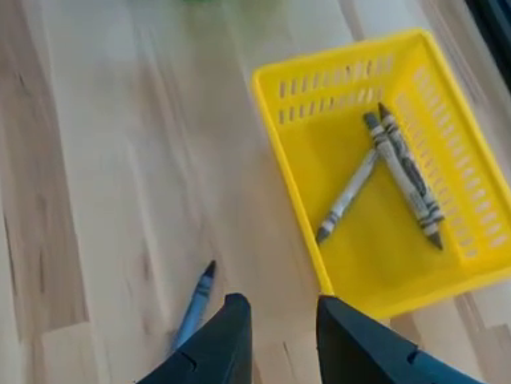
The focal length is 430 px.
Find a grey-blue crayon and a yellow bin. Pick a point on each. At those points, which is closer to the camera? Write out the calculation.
Grey-blue crayon: at (193, 308), depth ≈ 26.2 cm
Yellow bin: at (507, 253), depth ≈ 23.2 cm
Depths: 23.2 < 26.2
Closer: yellow bin
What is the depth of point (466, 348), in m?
0.262
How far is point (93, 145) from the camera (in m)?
0.296
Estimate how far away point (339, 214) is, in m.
0.274
